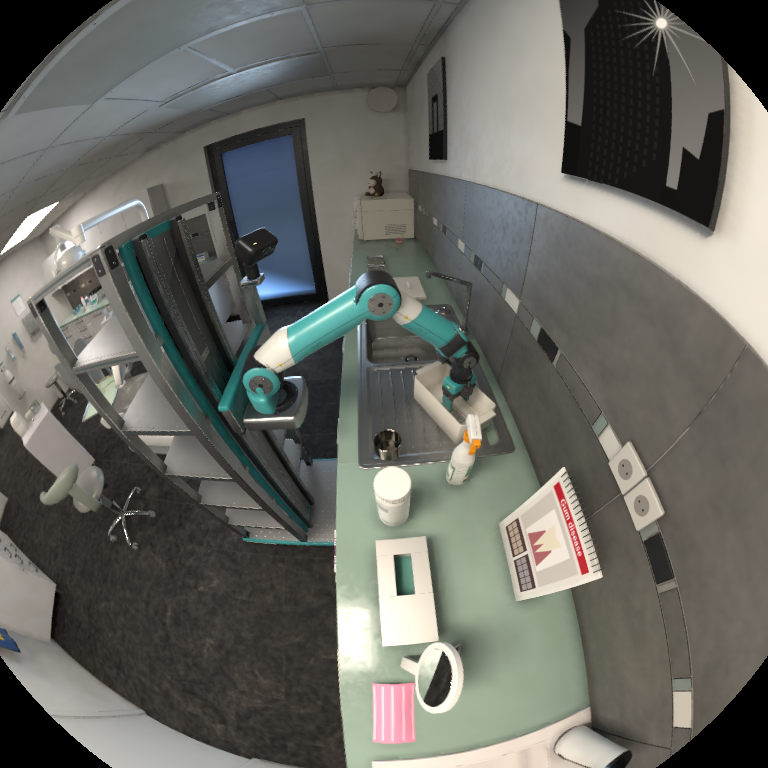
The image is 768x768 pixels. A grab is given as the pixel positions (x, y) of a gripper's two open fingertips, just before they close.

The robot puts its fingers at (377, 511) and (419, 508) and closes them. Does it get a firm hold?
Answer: No

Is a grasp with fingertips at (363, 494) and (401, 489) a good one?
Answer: No

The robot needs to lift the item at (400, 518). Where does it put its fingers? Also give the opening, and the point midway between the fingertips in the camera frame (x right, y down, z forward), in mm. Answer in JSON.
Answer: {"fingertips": [[372, 493], [413, 491]], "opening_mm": 90, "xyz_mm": [19, 240, 595]}

